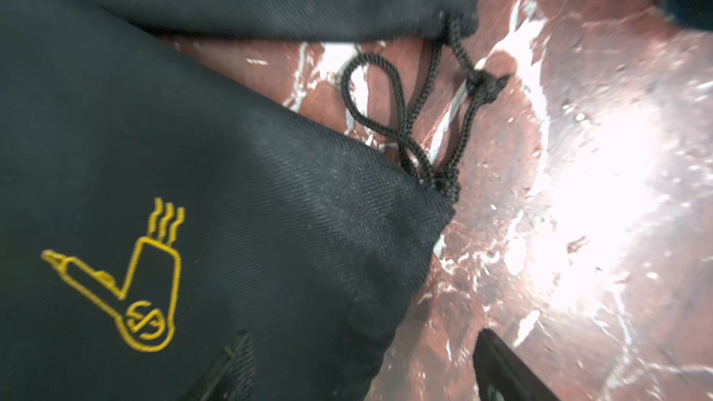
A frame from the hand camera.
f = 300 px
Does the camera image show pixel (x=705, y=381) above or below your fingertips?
below
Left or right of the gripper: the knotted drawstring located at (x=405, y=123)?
right
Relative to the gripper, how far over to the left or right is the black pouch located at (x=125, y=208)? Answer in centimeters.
left by 10.2 cm
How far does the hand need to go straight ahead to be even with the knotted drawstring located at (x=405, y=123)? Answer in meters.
0.046 m
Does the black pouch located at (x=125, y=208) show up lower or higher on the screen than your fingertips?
higher
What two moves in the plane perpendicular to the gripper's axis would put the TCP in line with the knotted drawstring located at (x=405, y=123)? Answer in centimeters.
right by 1.6 cm, up by 5.4 cm
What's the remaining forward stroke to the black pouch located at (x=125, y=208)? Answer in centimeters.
4.5 cm
